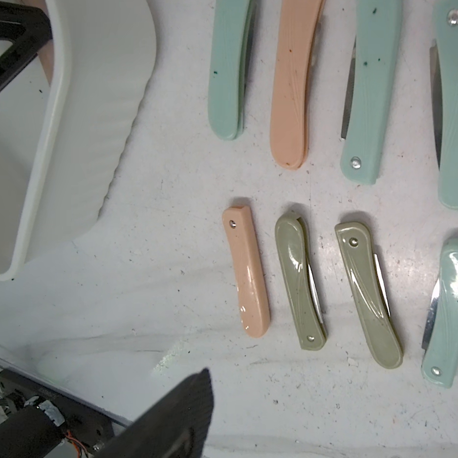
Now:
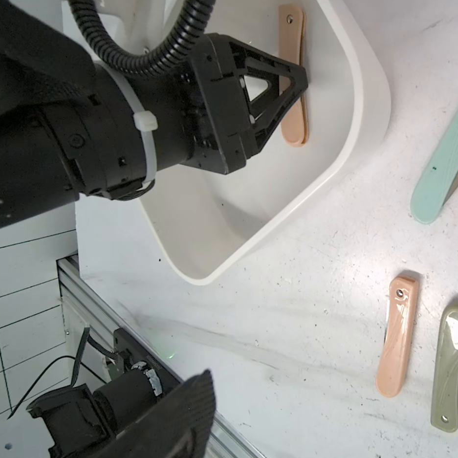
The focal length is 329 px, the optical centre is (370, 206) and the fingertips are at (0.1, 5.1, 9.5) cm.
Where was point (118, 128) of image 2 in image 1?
out of view
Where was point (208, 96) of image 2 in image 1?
out of view
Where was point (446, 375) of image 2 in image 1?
[296, 293]
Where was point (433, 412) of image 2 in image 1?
[299, 335]
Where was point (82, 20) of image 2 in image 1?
out of view
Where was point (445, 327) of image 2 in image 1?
[279, 244]
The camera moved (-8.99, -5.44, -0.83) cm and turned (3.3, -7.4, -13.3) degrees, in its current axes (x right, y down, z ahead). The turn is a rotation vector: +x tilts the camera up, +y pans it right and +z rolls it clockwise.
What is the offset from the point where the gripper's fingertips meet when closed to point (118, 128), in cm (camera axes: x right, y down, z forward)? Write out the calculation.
Same point in image 1: out of view, so can't triangulate
Estimated depth ≈ 15.7 cm
Right of the camera ≈ -12.0 cm
Down from the camera ≈ -3.5 cm
Offset = (right, down, depth) - fingertips = (-12.0, -3.5, 15.7) - (0.1, 5.1, 9.5) = (-12.1, -8.6, 6.2) cm
Between the fingers? no
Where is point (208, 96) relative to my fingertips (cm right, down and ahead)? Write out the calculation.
Same point in image 1: out of view, so can't triangulate
Estimated depth ≈ 16.7 cm
Right of the camera ≈ -8.2 cm
Down from the camera ≈ -5.2 cm
Offset = (right, down, depth) - fingertips = (-8.2, -5.2, 16.7) - (0.1, 5.1, 9.5) = (-8.3, -10.3, 7.2) cm
Between the fingers? no
